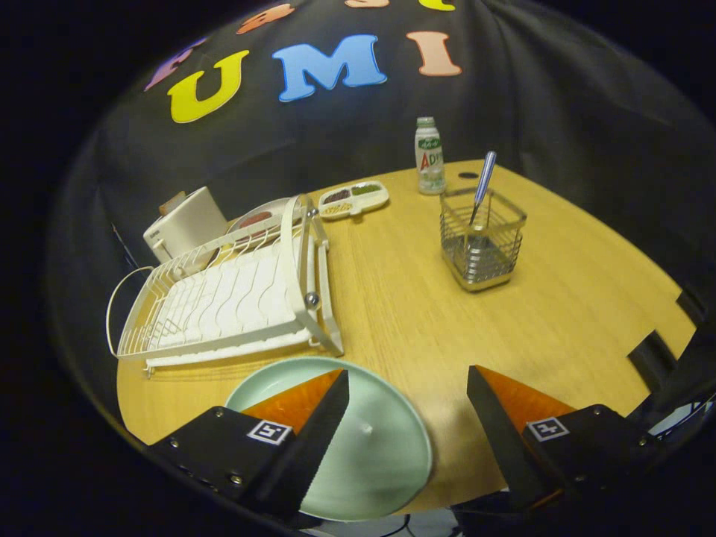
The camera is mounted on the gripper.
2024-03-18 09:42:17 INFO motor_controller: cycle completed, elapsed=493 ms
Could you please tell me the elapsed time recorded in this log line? The recorded elapsed time is 493 ms.
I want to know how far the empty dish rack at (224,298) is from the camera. Approximately 374 mm.
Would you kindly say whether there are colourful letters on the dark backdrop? Yes, there are.
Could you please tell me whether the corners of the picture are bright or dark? The corners of the picture are dark.
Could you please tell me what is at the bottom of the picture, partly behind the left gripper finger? It is a pale green round dish.
